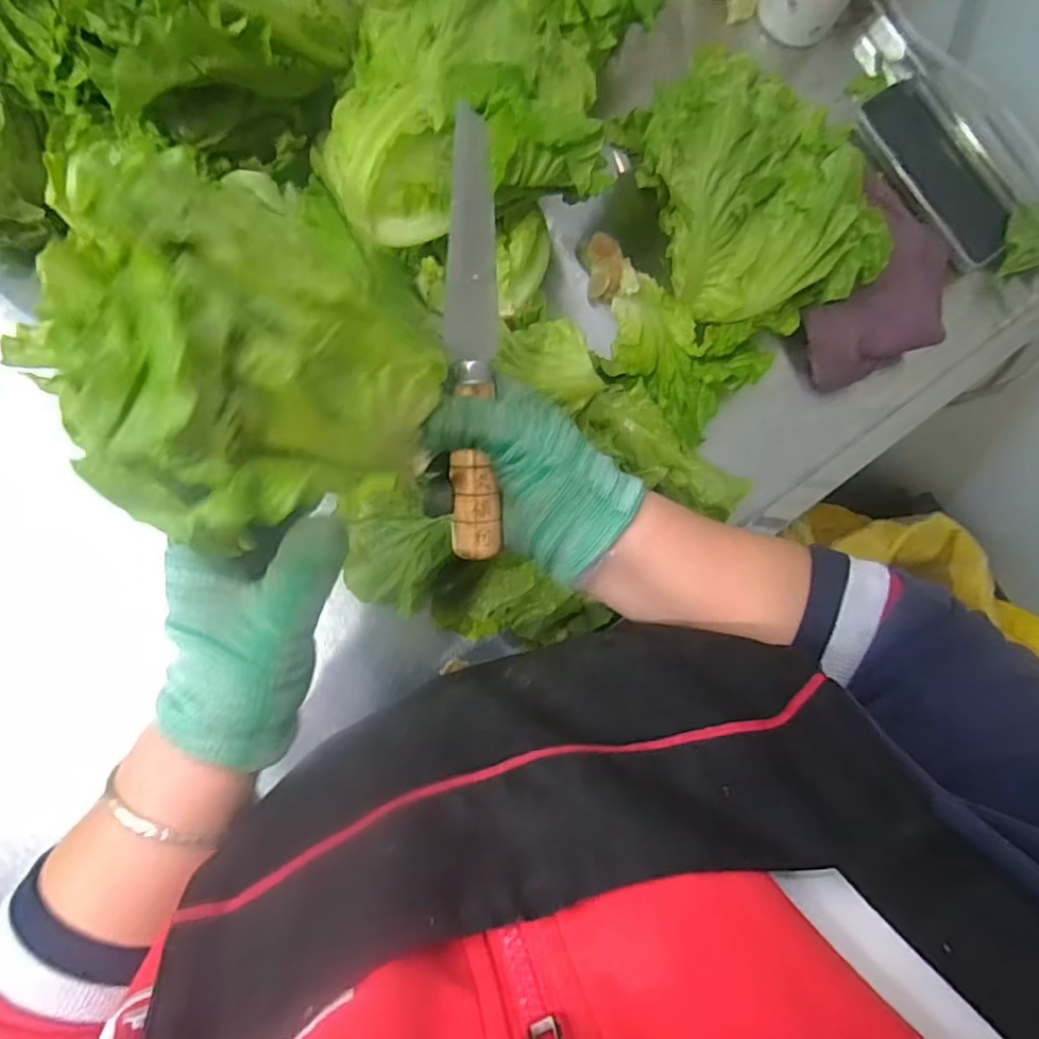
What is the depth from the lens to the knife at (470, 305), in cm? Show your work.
Opposite edges: (464, 102), (476, 562)
Physical size across the view ≈ 21.8 cm
Size in the image = √((476 - 464)² + (562 - 102)²) = 460 px
Focal length ≈ 640 px
Depth = focal length · physical size / size in the image = 640 · 21.8 / 460 = 30.3 cm
